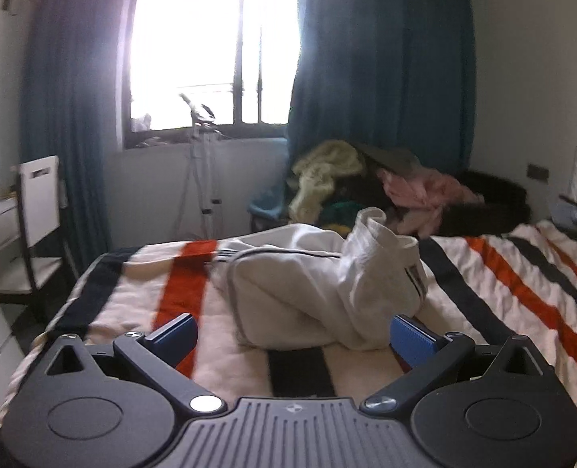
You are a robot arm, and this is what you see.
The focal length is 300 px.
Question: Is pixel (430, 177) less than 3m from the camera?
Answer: yes

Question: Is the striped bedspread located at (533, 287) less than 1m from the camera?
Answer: yes

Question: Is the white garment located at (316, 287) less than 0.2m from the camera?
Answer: no

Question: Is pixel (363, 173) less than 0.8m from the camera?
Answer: no

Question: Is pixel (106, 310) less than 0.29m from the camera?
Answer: no

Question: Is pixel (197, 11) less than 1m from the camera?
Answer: no

